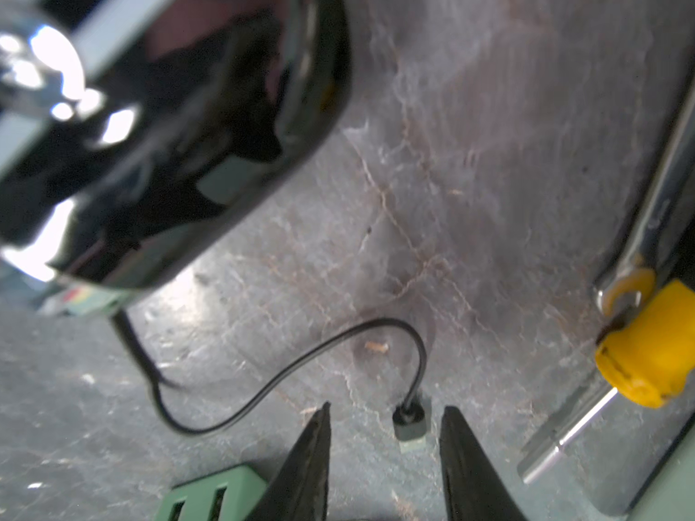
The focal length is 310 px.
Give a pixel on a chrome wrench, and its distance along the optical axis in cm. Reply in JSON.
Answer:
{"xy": [651, 217], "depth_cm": 8.3}

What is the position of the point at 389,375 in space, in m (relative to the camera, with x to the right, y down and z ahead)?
(0.017, 0.041, 0.117)

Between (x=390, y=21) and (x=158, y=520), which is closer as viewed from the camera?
(x=390, y=21)

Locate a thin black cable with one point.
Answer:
[277,381]

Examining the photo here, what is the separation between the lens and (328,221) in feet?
0.270

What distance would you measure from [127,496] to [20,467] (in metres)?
0.038

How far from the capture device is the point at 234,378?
11.1cm

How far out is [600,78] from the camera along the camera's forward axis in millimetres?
67

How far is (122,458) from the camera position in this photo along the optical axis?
128 millimetres

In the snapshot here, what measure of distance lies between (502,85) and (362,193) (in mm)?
41

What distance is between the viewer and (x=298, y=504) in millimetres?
67

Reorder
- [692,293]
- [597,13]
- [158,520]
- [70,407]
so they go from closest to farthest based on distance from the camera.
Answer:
[597,13]
[692,293]
[70,407]
[158,520]

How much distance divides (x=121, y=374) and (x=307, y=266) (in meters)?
0.069

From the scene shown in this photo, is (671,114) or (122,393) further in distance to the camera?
(122,393)

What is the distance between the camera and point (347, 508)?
0.560ft

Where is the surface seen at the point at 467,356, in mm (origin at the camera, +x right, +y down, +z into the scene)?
(47, 35, 115)

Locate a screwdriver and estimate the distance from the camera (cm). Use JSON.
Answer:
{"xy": [656, 346], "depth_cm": 9.3}

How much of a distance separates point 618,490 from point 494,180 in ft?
0.895

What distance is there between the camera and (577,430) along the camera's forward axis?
0.126m

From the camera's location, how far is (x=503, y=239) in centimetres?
8.9
